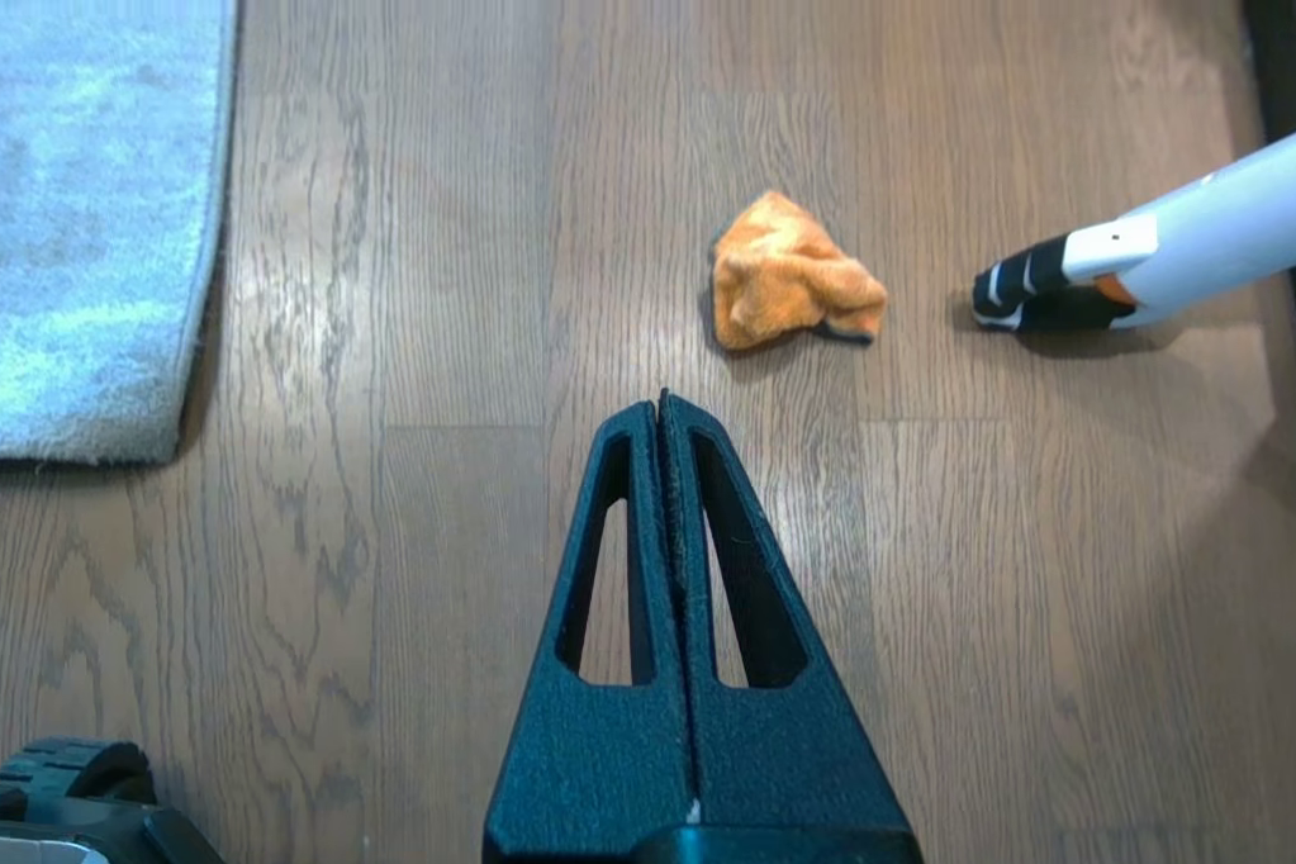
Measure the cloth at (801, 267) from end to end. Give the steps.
True span ≈ 11.7 cm
Edges: (712, 275), (860, 263)
Apparent span = √((860 - 712)² + (275 - 263)²) = 148 px
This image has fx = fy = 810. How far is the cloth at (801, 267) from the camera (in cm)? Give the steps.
Depth = focal length · true span / apparent span = 810 · 11.7 / 148 = 64.0 cm
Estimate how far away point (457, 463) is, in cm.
63.7
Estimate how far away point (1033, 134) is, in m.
0.703
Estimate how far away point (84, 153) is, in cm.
67.6
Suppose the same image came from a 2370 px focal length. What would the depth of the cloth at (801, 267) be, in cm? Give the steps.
Depth = focal length · true span / apparent span = 2370 · 11.7 / 148 = 187.4 cm
